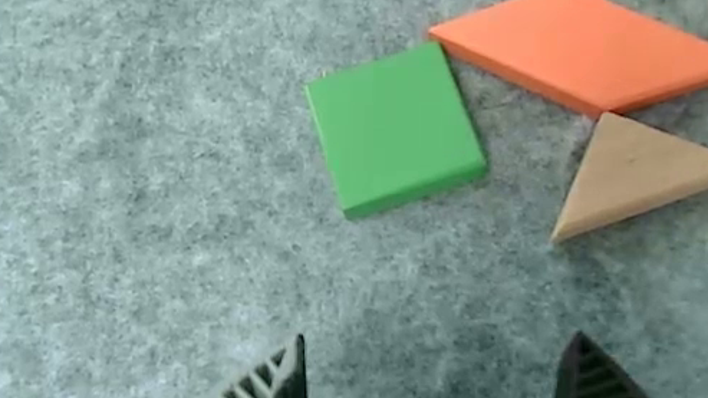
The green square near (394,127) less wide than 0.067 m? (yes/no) Yes
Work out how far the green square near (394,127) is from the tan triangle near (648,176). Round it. ~0.05 m
